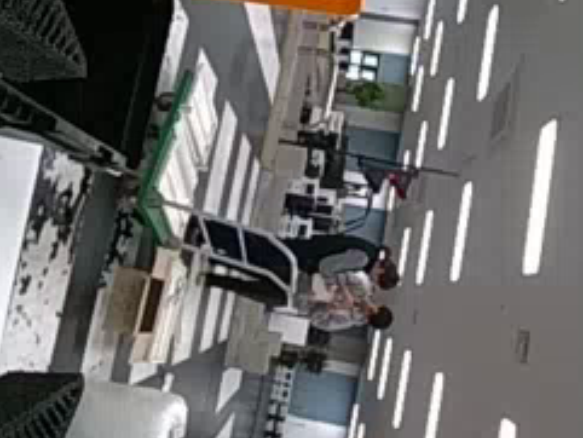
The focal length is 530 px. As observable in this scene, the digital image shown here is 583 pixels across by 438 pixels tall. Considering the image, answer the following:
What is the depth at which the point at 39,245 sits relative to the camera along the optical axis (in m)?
1.97

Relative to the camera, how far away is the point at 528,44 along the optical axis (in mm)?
5589

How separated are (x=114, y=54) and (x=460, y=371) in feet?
19.32

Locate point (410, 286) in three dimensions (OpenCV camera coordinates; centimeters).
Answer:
(218.5, 125.5, 975.7)

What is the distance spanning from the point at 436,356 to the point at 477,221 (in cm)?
195.6

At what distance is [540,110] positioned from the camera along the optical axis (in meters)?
4.88

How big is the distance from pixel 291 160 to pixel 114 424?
5099 millimetres

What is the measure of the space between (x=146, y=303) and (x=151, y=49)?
8.455ft

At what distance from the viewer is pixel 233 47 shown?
438.6 cm

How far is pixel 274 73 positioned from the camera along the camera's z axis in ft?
21.87

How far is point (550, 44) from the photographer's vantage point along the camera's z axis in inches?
194.25

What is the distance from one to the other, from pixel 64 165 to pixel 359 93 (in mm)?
10333

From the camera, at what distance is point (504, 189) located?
550.3 cm

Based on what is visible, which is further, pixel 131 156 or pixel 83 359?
pixel 83 359

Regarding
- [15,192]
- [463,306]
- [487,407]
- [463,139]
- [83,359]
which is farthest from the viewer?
[463,139]

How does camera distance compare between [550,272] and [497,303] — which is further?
[497,303]

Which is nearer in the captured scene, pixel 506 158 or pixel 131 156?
pixel 131 156

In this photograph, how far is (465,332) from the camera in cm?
586.6

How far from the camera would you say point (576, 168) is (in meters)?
3.89

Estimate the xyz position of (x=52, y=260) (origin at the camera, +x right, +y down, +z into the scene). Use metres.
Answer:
(-0.959, 0.165, 2.070)

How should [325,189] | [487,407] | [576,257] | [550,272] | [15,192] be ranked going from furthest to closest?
[325,189] > [487,407] > [550,272] > [576,257] > [15,192]

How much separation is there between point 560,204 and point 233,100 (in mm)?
2824

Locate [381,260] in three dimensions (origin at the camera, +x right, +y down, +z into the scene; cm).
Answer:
(68.2, 31.5, 403.8)
